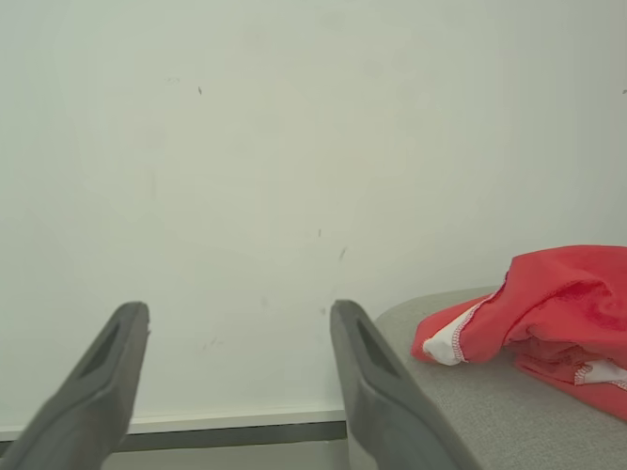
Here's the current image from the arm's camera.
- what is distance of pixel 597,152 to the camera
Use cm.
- 67.9 centimeters, roughly.
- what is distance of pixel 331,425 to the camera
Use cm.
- 76.9 centimeters from the camera.
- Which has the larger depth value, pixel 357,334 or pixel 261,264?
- Pixel 261,264 is the more distant one.
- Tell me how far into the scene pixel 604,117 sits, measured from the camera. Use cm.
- Close to 66.7 centimeters.
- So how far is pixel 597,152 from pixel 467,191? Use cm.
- Somewhere around 17.6 centimeters.
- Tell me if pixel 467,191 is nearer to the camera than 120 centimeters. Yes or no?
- yes
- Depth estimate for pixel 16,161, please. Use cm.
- The camera is 61.0 centimeters from pixel 16,161.
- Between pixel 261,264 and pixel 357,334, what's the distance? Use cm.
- I get 59.5 centimeters.
